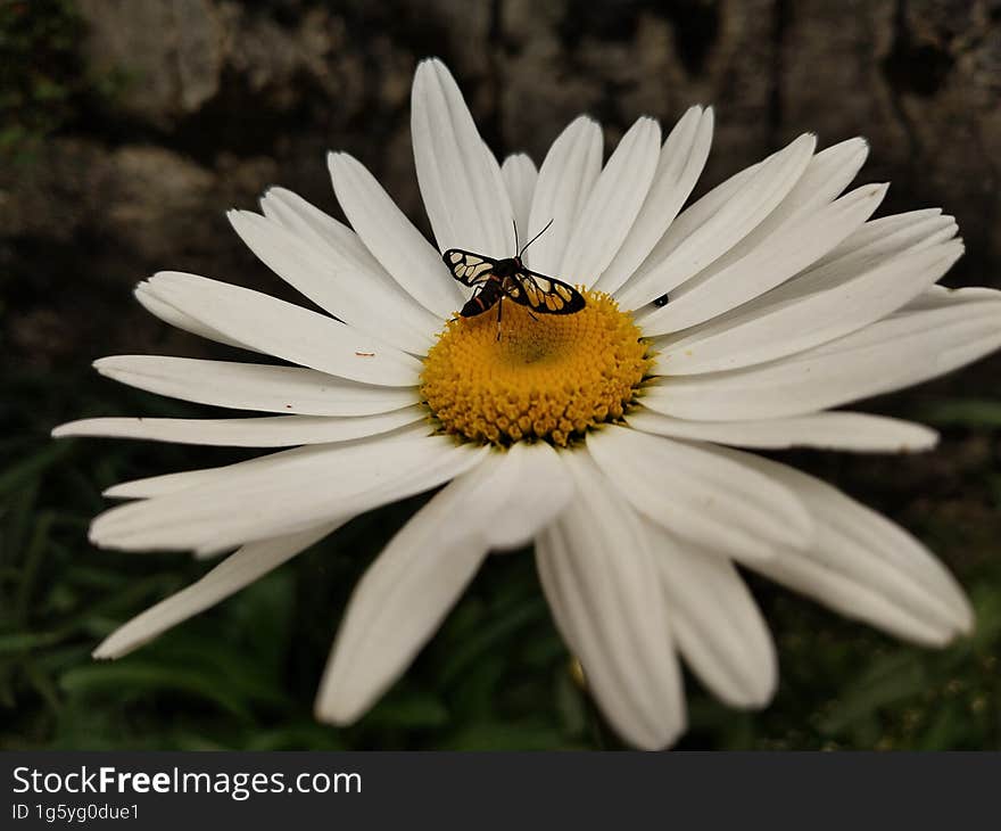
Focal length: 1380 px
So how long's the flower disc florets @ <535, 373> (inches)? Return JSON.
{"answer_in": 1.1}
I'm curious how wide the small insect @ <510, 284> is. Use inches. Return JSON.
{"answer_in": 0.7}
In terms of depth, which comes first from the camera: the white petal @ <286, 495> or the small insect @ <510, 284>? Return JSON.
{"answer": "white petal"}
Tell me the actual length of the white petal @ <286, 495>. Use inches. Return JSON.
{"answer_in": 1.7}
